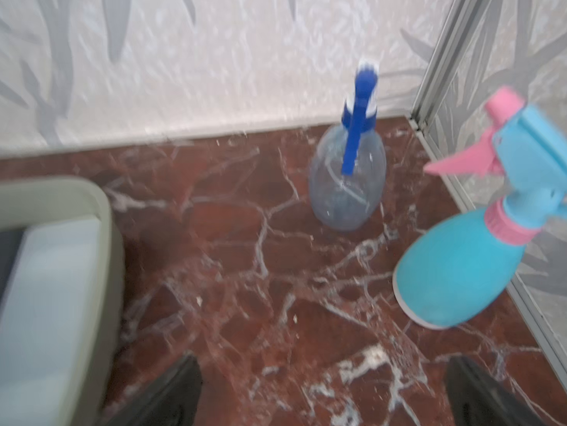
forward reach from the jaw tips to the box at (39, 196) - 0.18 meters
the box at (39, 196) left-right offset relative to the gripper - 0.29 meters to the left
